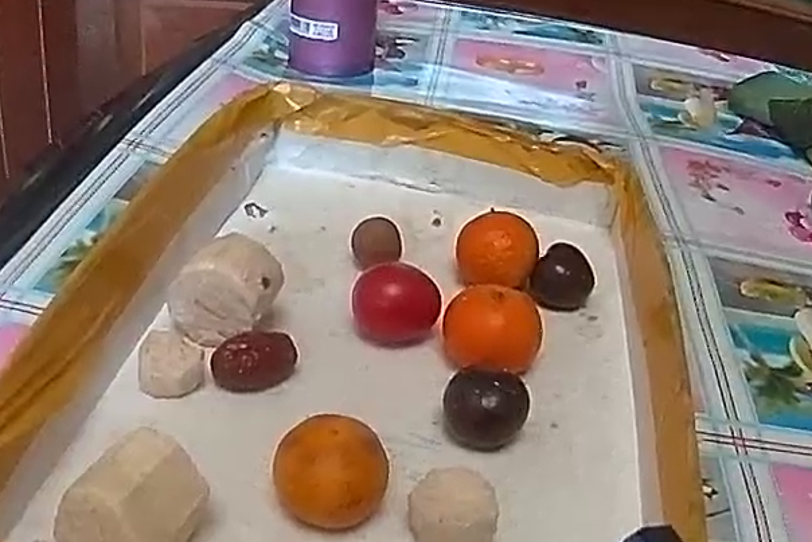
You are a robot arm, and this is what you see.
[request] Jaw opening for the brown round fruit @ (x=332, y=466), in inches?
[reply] ~1.3 in
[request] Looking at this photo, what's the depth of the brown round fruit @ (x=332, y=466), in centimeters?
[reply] ~21.8 cm
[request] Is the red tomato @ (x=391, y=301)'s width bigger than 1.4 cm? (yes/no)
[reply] Yes
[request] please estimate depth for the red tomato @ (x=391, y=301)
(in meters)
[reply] ~0.293 m
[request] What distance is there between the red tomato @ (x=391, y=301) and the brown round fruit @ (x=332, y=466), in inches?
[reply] ~3.5 in
